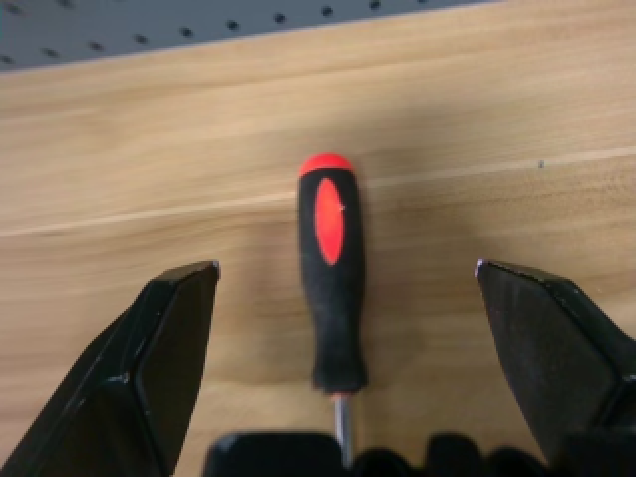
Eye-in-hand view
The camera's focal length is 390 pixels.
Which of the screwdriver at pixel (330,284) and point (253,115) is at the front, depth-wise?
screwdriver at pixel (330,284)
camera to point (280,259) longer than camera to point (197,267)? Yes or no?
yes
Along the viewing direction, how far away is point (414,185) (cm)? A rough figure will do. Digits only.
16
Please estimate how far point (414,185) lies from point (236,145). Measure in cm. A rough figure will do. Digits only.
8
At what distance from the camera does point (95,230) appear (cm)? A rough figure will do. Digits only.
17
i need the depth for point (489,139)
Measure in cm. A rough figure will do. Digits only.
17
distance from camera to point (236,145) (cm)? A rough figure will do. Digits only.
18
